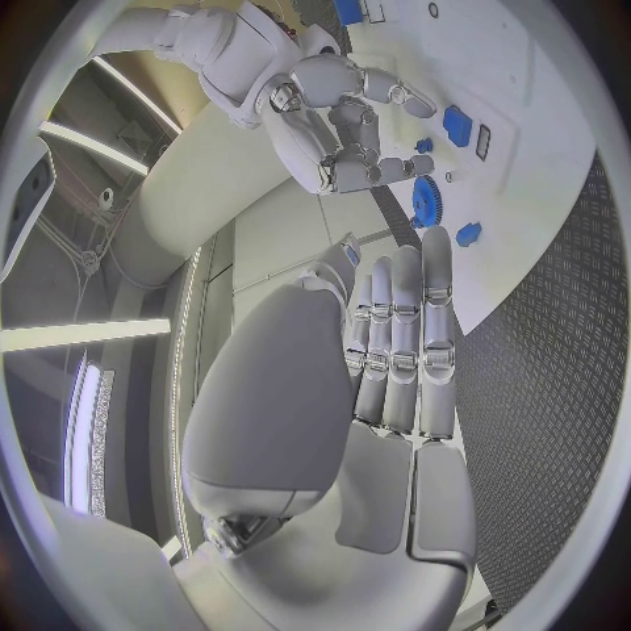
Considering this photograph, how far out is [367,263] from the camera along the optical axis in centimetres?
105.0

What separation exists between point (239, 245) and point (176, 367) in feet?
4.057

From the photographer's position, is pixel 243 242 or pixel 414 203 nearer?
pixel 414 203

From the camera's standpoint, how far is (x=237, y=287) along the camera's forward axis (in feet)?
4.514

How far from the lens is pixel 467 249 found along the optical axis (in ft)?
0.508

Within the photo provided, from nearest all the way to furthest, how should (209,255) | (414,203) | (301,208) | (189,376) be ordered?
(414,203) → (301,208) → (189,376) → (209,255)

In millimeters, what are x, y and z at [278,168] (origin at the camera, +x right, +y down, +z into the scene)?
(-312, -928, 1204)

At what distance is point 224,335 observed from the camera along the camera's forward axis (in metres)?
1.776

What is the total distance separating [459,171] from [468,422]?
338mm

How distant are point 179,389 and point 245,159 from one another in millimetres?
1796

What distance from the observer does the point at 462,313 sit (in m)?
0.193

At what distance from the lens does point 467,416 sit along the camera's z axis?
0.246m

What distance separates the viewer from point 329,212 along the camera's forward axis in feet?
4.079

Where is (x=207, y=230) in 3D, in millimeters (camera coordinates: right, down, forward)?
(-1041, -645, 1422)

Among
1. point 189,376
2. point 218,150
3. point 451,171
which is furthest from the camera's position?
point 189,376

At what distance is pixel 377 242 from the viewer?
1.080m

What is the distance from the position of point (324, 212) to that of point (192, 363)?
6.347 ft

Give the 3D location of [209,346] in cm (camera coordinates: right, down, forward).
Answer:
(-125.2, 27.9, 184.0)

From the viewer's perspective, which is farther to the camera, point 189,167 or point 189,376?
point 189,376

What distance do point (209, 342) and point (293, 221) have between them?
146.1 centimetres

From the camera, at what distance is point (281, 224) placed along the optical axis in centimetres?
136.5

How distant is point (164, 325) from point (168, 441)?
2.843 feet

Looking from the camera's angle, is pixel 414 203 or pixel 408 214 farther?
pixel 408 214
